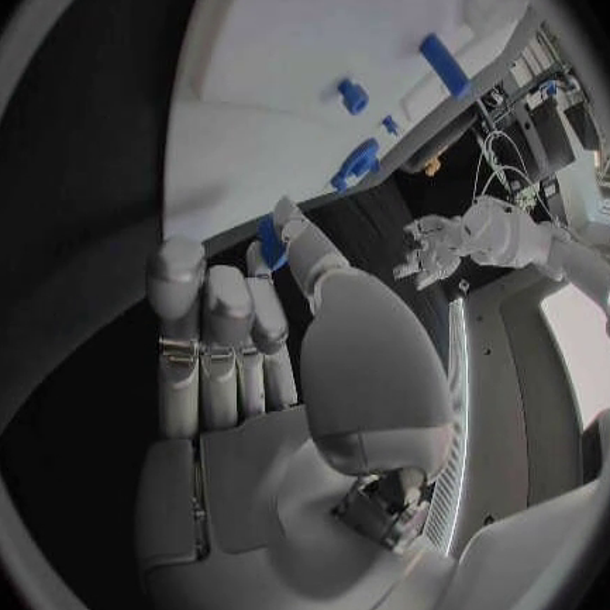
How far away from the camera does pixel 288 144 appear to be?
0.385 feet

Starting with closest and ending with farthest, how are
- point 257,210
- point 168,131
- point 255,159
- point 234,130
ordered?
1. point 168,131
2. point 234,130
3. point 255,159
4. point 257,210

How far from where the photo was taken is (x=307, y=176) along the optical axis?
19.1cm

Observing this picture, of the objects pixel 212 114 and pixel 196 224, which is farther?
pixel 196 224

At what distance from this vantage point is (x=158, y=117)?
4.6cm

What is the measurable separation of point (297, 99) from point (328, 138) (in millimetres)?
91

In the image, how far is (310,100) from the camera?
7.4 cm

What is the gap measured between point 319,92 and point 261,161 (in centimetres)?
5.8

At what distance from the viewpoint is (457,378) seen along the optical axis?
1535mm

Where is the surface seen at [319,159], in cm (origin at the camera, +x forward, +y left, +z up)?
(17.0, -1.5, 11.7)

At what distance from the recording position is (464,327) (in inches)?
73.18

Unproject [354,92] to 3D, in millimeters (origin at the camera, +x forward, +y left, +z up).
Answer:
(71, -26, 86)

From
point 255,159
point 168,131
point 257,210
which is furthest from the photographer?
point 257,210

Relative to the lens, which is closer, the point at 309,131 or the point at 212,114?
the point at 212,114

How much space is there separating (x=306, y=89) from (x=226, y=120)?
3.9 cm

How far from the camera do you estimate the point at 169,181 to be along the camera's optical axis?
0.073 metres

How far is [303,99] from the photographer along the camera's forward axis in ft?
0.230

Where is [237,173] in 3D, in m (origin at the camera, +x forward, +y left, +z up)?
(0.109, 0.044, 0.070)

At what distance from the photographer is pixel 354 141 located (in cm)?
18.1

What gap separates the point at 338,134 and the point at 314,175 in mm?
57

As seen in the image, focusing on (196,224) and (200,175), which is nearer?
(200,175)

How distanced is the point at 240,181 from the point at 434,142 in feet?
4.936

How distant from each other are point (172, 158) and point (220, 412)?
10.2 cm
